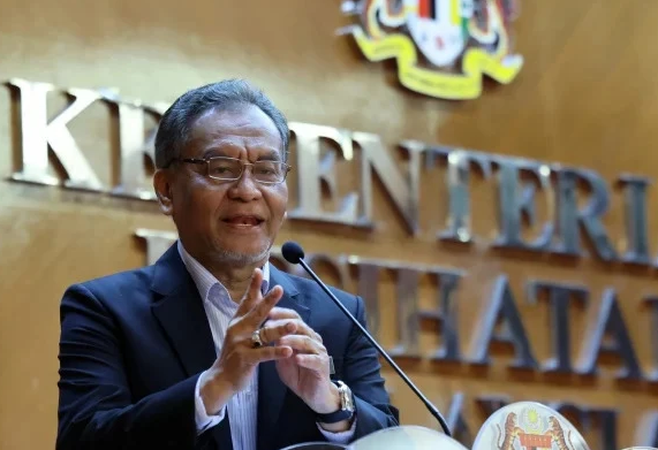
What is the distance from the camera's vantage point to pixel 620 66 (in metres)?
11.0

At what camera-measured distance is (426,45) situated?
10.1m

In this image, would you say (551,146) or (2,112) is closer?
(2,112)

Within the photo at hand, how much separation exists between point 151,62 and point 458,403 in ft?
5.36

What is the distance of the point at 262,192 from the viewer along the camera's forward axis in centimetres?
518

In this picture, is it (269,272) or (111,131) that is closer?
(269,272)

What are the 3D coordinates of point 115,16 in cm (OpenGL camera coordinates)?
(-63, 62, -881)

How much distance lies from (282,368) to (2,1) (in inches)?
161

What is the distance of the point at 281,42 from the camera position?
31.1 ft

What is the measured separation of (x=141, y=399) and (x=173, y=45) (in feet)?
14.5

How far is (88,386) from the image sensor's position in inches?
189

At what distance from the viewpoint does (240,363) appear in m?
4.29

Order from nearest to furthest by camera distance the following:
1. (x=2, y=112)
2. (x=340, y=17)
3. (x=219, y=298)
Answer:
(x=219, y=298) < (x=2, y=112) < (x=340, y=17)

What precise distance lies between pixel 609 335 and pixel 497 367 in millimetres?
652

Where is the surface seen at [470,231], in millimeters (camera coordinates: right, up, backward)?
(481, -23, -10076)

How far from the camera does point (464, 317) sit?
9966 millimetres

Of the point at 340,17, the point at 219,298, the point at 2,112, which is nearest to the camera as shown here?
the point at 219,298

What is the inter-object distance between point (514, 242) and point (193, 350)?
5283 millimetres

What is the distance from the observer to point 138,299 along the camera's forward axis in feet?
16.7

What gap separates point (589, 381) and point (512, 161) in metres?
0.82

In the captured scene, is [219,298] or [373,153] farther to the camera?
[373,153]

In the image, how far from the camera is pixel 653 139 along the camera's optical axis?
36.2 ft

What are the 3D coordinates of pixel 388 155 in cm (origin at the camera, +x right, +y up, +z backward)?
(20, 23, -974)
